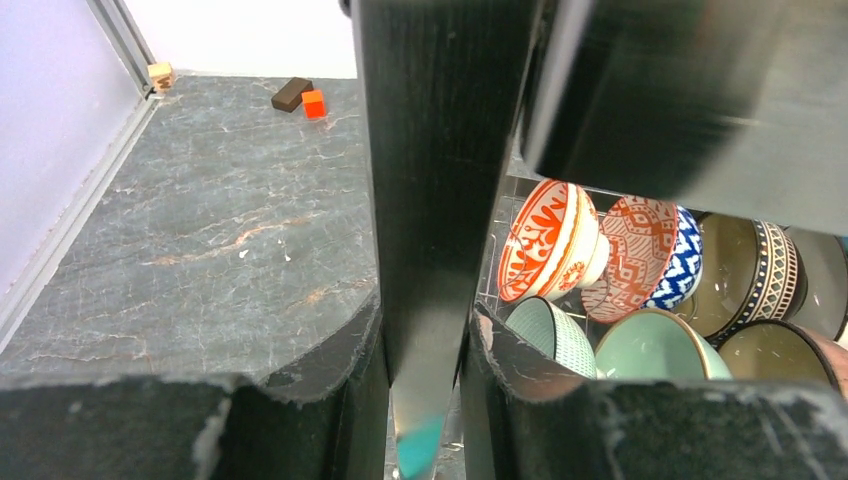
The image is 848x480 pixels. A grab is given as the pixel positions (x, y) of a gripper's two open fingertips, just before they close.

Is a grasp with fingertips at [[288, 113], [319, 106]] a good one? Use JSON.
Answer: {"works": false, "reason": "finger_hits_object"}

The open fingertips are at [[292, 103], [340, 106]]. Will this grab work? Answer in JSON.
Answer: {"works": true}

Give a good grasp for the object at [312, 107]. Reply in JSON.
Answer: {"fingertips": [[297, 110], [331, 104]]}

